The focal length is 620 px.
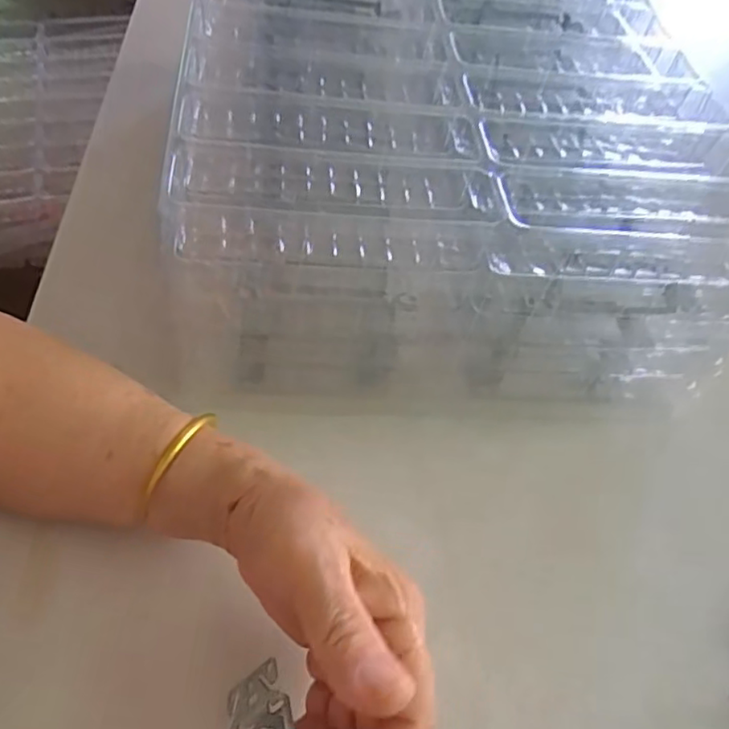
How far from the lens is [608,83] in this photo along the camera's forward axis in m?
0.465

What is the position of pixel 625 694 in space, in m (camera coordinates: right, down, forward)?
(0.137, 0.176, 0.330)

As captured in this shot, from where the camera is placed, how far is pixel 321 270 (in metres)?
0.324

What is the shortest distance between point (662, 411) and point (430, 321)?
0.611 feet

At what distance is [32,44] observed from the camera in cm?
90.7

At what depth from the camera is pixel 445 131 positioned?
416 millimetres

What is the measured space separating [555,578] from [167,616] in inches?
8.78

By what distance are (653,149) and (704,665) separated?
12.36 inches

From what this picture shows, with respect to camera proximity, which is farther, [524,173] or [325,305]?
[524,173]

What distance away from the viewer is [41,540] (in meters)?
0.322

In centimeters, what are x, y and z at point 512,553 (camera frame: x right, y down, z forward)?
(8.6, 11.3, 36.8)

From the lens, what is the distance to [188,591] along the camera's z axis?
1.067ft

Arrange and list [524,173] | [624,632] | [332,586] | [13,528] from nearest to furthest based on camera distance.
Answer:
[332,586] < [13,528] < [624,632] < [524,173]

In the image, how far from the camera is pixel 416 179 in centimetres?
37.4

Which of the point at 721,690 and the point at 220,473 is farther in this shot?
the point at 721,690

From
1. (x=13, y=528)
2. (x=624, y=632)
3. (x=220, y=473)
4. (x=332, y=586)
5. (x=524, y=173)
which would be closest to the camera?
(x=332, y=586)

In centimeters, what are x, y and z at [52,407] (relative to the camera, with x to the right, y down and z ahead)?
(-16.1, 2.2, 30.4)

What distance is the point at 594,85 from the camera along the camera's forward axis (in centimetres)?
47.1

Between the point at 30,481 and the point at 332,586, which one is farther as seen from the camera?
the point at 30,481

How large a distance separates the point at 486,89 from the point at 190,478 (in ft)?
1.132

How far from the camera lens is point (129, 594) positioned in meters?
0.320

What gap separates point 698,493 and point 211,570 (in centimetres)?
30.6

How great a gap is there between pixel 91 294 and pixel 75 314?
0.023 m
